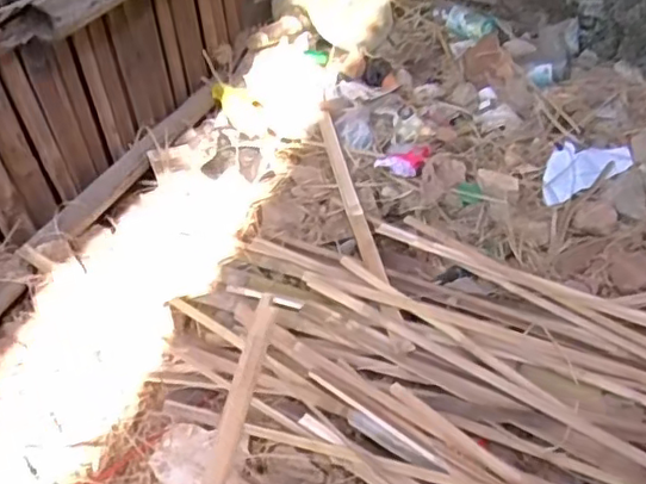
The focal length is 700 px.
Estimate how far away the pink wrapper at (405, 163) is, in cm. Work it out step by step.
Endpoints: (373, 166), (430, 148)
True span: about 9.8 cm
Span in the image = sqrt((430 - 373)^2 + (166 - 148)^2) = 60 px
Distance from the camera = focal length * true span / span in the image = 700 * 9.8 / 60 = 114.3 cm
